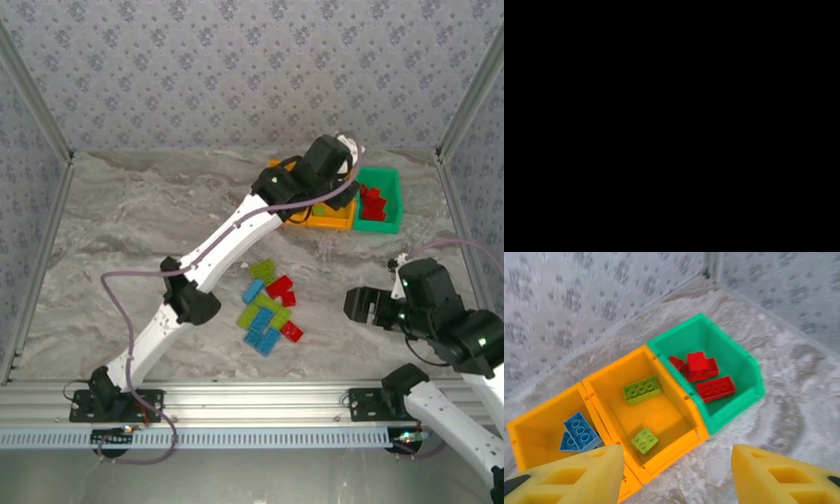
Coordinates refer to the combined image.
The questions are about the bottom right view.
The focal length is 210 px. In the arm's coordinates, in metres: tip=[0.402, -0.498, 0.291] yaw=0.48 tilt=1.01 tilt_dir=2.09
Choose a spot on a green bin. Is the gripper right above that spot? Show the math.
Green bin: at (737, 401)
Where the gripper would land: (688, 491)
Gap right in the image ≈ 0.083 m
Gap up in the image ≈ 0.123 m
Image right, in the arm's axes = (cos(yaw), sin(yaw)) = (cos(0.48), sin(0.48)) = (0.887, 0.462)
Image up, in the arm's axes = (-sin(yaw), cos(yaw)) = (-0.462, 0.887)
Move = gap right × image right + gap up × image up = 0.083 × (0.887, 0.462) + 0.123 × (-0.462, 0.887) = (0.017, 0.147) m
New position = tip + move = (0.402, -0.498) + (0.017, 0.147) = (0.419, -0.351) m
Distance to move = √(0.017² + 0.147²) = 0.148 m
Lined up (within 0.02 m)? 0.148 ≥ 0.02, so no
